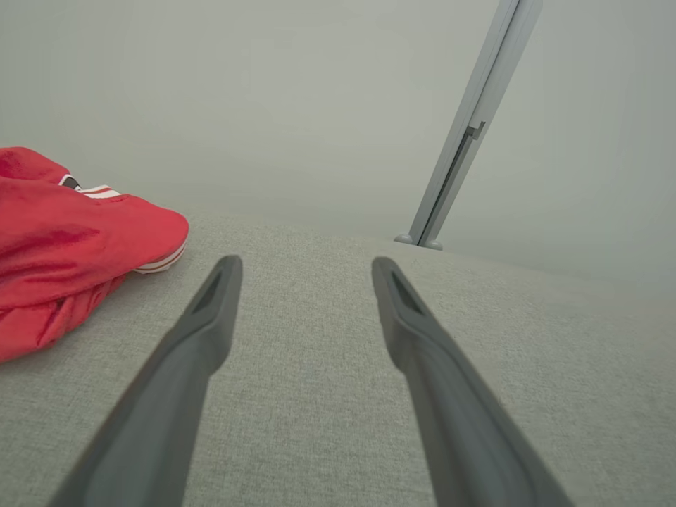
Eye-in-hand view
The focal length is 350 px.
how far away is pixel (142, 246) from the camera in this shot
Around 246 millimeters.
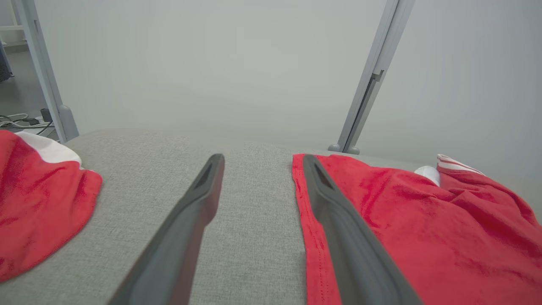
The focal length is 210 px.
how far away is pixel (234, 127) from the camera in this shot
Around 720 millimeters.
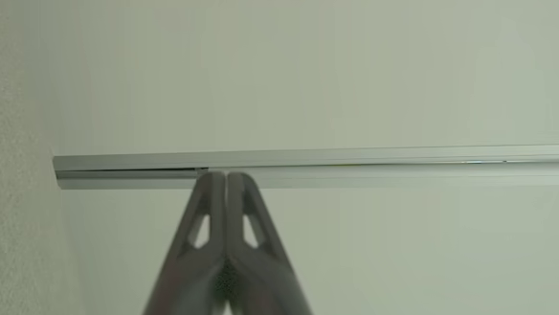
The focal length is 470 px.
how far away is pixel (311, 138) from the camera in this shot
Around 741 millimeters.
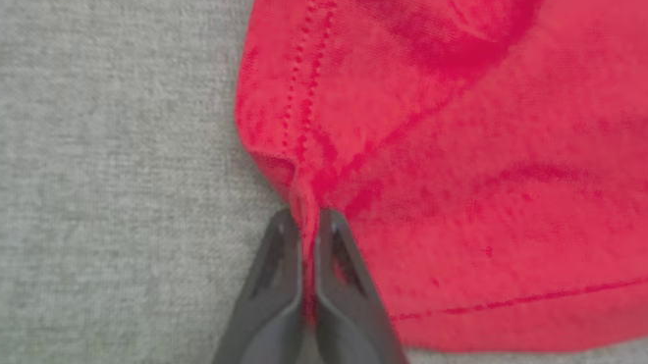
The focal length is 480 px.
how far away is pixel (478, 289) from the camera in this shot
Around 95 millimeters.
